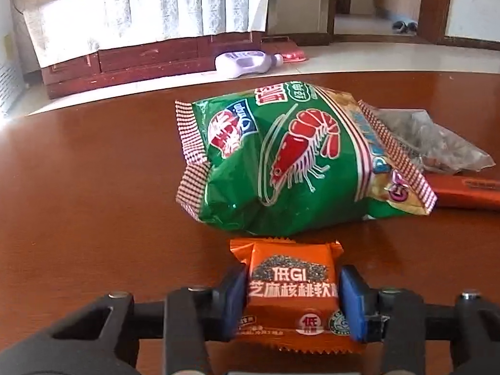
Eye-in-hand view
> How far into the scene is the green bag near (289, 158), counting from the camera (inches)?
~7.3 inches
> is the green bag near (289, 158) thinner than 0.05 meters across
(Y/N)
N
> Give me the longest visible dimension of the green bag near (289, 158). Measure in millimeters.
~121 millimeters
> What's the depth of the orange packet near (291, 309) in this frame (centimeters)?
~12.8 centimeters
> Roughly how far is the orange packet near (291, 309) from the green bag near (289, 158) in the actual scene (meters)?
~0.084 meters
